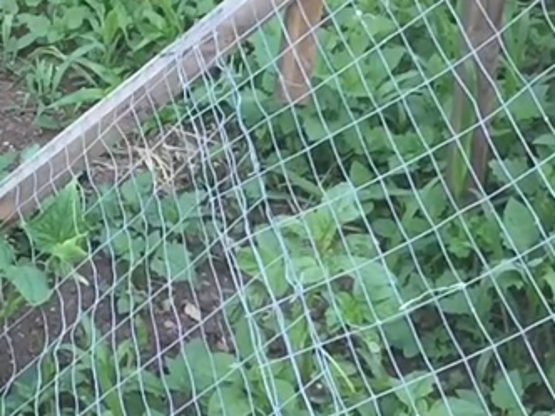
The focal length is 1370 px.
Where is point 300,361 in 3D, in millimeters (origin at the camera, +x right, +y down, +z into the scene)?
(41, 280, 2483)

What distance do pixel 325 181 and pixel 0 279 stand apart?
2.36 ft

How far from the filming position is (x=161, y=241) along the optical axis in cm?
275

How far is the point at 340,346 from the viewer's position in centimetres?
255

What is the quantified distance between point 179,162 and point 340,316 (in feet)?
2.21

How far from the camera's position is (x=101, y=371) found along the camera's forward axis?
8.09ft

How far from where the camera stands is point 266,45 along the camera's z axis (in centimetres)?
289

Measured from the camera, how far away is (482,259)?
2.59 metres

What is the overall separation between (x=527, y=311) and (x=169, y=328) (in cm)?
70

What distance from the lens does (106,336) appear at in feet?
8.47

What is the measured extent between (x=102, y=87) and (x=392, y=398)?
112 centimetres

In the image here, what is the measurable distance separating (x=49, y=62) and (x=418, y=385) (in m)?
1.29

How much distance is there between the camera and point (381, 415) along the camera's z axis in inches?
94.8

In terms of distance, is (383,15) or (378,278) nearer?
(378,278)

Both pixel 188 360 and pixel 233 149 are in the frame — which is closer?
pixel 188 360

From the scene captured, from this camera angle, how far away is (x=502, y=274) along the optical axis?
2650 millimetres

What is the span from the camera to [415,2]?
2.96m

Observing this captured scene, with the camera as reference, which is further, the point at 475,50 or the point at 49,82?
the point at 49,82

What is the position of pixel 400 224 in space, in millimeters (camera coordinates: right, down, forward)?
(242, 33, 2696)

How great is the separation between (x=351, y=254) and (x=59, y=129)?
822 mm

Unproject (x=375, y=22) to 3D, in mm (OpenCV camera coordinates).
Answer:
(216, -408, 3033)
